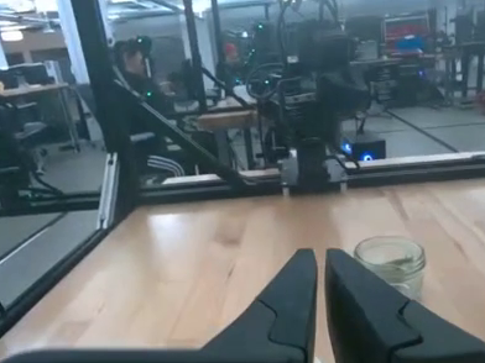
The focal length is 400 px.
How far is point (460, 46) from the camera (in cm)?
474.6
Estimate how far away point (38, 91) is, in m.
4.422
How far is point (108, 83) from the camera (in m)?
0.716
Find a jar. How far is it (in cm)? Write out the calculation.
Position in the image: (391, 256)
Edges: (367, 238), (422, 277)
Apparent span = √((422 − 367)² + (277 − 238)²) = 67 px
Physical span ≈ 7.0 cm
Depth = focal length × physical span / apparent span = 400 × 7.0 / 67 = 41.8 cm
